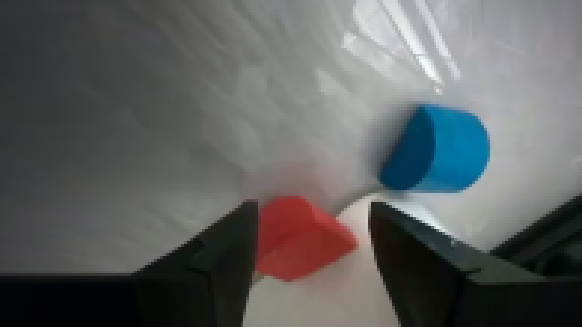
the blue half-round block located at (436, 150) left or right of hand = right
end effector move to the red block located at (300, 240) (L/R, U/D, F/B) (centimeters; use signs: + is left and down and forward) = (0.6, 1.3, 0.2)
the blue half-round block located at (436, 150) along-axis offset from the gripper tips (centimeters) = 1.1
